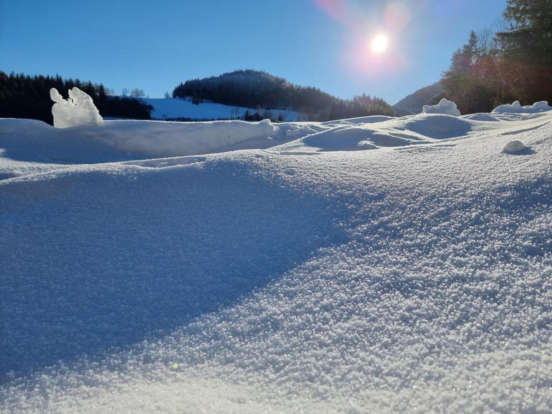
What's the distance from my viewpoint to the snow mound at (181, 136)?
7.5 ft
Figure out the length of the snow crust at (74, 109).
1.1 ft
